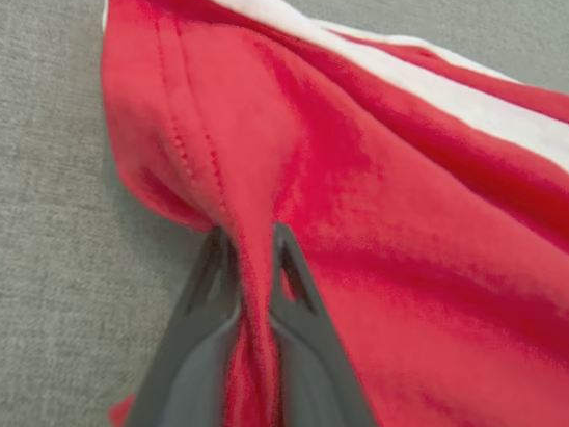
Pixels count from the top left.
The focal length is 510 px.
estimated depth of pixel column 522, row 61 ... 235 mm
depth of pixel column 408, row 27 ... 214 mm
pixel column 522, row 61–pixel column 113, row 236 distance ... 200 mm
